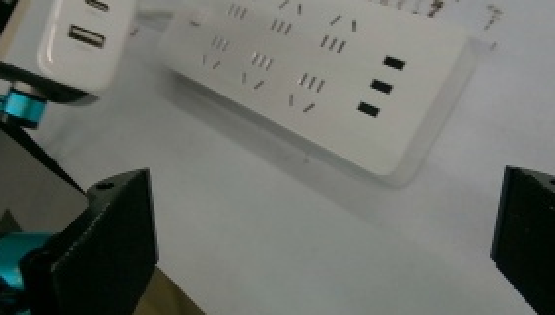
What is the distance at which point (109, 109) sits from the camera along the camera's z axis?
0.39 m

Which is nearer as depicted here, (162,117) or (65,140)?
(162,117)

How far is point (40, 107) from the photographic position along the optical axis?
175 millimetres

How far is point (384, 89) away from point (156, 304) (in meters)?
0.38

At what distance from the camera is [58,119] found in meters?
0.43

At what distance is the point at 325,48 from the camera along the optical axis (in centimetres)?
25.0

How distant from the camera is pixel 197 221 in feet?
0.99

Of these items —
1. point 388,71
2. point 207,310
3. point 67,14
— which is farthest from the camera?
point 207,310

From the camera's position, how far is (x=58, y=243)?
6.8 cm

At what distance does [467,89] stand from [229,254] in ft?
0.58

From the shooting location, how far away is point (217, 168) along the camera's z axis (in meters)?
0.30

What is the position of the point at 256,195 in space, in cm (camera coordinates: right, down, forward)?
(-1.4, 2.6, 28.3)

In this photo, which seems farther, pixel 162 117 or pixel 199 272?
pixel 162 117

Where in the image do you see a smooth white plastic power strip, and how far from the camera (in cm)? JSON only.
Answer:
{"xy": [325, 77], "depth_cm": 24.5}

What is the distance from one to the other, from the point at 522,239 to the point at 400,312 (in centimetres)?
14.1

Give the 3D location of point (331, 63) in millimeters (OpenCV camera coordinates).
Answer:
(31, -53, 245)

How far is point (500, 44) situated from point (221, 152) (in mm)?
187

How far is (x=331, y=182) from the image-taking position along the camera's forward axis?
258mm
